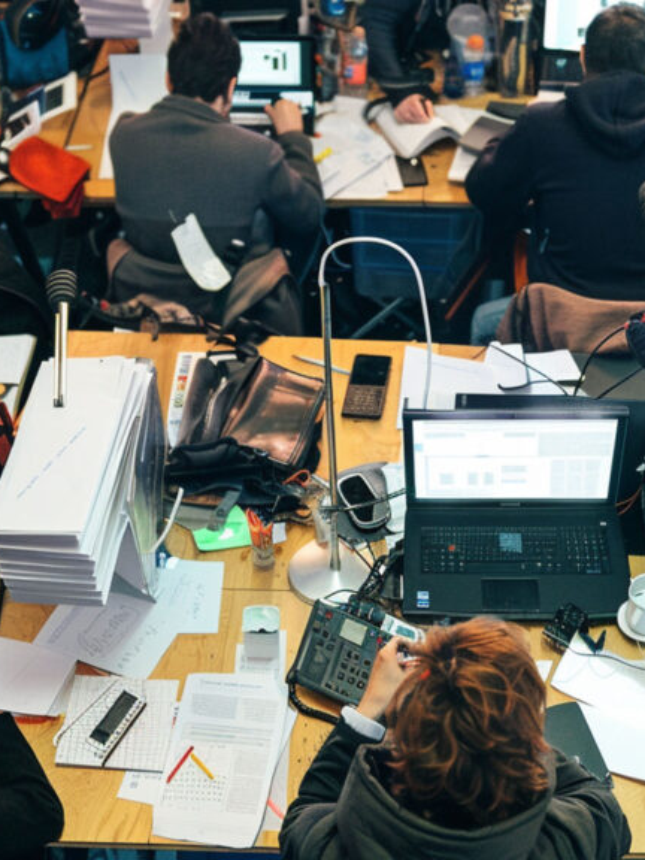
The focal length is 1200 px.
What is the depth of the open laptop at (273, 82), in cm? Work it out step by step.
Edges: (267, 37), (267, 131)
Actual size across the line of sight ≈ 30.8 cm
Size in pixels = 131 - 37 = 94 px
Depth = focal length * actual size / size in pixels = 1200 * 30.8 / 94 = 393.2 cm
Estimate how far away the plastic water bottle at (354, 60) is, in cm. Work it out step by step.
Edges: (354, 26), (354, 93)
Actual size across the line of sight ≈ 22.8 cm
Size in pixels = 93 - 26 = 67 px
Depth = focal length * actual size / size in pixels = 1200 * 22.8 / 67 = 408.4 cm
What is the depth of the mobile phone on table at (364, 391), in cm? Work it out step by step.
Edges: (373, 354), (360, 419)
Actual size across the line of sight ≈ 16.6 cm
Size in pixels = sqrt((373 - 360)^2 + (419 - 354)^2) = 66 px
Depth = focal length * actual size / size in pixels = 1200 * 16.6 / 66 = 301.8 cm
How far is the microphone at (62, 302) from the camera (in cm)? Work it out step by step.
Edges: (64, 222), (59, 407)
Actual size across the line of sight ≈ 35.5 cm
Size in pixels = sqrt((64 - 59)^2 + (407 - 222)^2) = 185 px
Depth = focal length * actual size / size in pixels = 1200 * 35.5 / 185 = 230.3 cm
